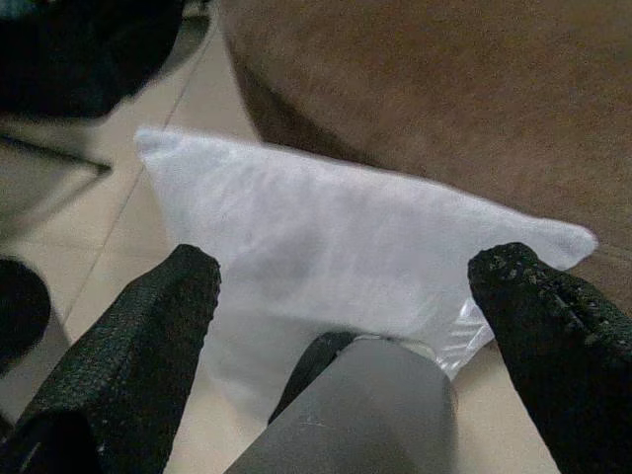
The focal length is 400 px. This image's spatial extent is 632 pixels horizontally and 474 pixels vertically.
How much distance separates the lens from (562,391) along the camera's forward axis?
0.070 meters

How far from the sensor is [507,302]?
0.088 meters

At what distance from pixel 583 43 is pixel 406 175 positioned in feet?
0.446

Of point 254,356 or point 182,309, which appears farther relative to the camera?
point 254,356

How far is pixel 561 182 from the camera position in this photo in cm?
23.4

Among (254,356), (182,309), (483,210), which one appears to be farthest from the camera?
(254,356)

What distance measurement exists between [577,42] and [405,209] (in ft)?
0.513

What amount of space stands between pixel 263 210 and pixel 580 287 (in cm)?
19.7

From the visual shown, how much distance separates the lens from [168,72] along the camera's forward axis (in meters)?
0.904

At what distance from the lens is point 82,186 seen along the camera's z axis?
30.73 inches

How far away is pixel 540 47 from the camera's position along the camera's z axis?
258 millimetres

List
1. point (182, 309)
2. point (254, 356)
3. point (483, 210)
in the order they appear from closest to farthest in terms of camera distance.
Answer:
point (182, 309) < point (483, 210) < point (254, 356)

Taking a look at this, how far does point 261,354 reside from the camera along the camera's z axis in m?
0.315

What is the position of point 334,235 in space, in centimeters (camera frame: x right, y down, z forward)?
(1.2, 0.2, 24.3)

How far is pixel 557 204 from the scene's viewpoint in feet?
0.766

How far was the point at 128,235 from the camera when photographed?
0.722 metres

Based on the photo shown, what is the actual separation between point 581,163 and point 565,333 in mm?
207

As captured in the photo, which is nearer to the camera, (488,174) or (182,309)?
(182,309)

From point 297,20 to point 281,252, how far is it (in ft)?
0.666

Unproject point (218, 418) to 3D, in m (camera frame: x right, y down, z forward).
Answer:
(-0.130, 0.252, 0.540)

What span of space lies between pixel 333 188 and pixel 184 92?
0.738m

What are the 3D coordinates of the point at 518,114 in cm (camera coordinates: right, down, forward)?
(12.7, -7.4, 24.8)
